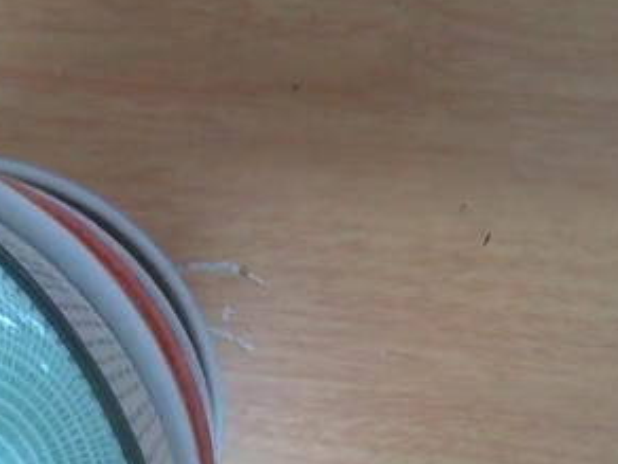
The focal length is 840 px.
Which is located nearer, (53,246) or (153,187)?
(53,246)

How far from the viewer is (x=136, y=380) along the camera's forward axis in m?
0.10

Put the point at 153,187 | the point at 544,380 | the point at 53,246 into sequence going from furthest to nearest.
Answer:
the point at 544,380 > the point at 153,187 > the point at 53,246

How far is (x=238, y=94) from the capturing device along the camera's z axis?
23.2cm

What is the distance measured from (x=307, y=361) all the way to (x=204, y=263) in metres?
0.04

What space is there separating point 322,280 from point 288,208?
0.02m

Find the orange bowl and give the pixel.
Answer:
[183, 367]

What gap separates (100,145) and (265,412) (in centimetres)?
9.0

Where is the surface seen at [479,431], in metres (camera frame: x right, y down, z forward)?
(0.050, 0.059, 0.254)

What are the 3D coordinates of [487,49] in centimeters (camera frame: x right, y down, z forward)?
(4.7, -4.9, 24.2)

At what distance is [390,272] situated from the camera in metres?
0.24

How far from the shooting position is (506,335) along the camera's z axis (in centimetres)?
25.2

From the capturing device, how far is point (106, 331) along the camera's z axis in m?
0.10

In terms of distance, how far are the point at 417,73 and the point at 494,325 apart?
75 millimetres

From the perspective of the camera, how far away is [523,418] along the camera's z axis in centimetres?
25.6

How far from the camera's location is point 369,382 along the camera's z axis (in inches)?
9.73

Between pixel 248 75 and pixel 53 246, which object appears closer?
pixel 53 246

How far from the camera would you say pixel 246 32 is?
9.08 inches
